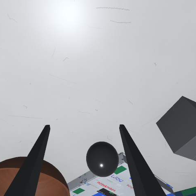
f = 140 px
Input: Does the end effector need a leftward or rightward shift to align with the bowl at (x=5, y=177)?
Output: left
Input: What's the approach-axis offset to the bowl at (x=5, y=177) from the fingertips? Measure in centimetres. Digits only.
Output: 2.8
